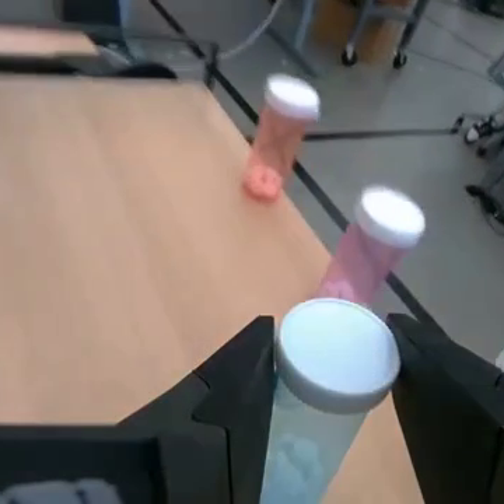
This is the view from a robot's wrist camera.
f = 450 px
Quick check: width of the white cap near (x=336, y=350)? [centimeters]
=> 2.5 centimetres
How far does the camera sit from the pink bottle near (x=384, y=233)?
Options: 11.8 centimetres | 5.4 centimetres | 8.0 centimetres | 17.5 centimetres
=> 17.5 centimetres
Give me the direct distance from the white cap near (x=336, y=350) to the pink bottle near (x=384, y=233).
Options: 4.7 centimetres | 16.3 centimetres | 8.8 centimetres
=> 8.8 centimetres
